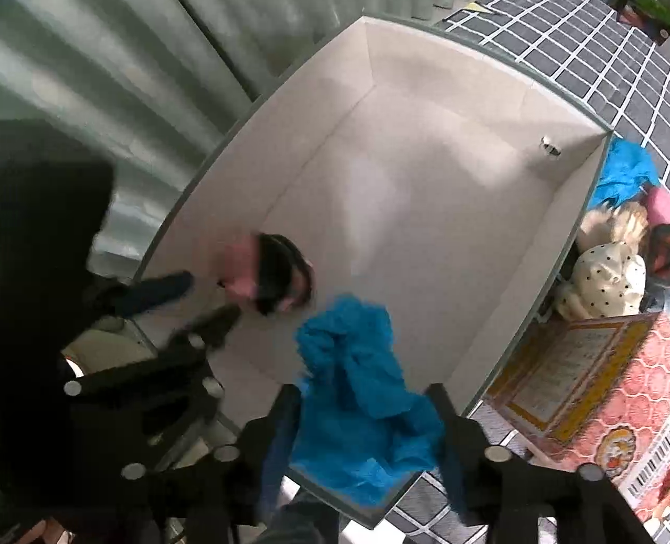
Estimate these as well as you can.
the depth at the spot at [273, 446], in metres?
=> Approximately 0.080 metres.
Can you estimate how far the spot at [267, 147] is from the spot at [248, 346], in metres?
=> 0.154 metres
Can you tell me whether the spot at [384, 395] or the spot at [362, 270] is closer to the camera?
=> The nearer one is the spot at [384, 395].
I'm checking: the spot at [267, 147] further than 0.17 metres from the camera?
=> yes
From the camera, how far is the spot at [248, 346], in metres?
=> I'd say 0.252 metres.
